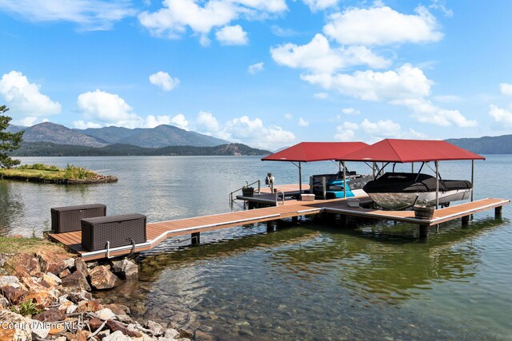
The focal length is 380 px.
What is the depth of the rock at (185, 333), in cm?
781.4
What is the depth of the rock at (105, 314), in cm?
730.5
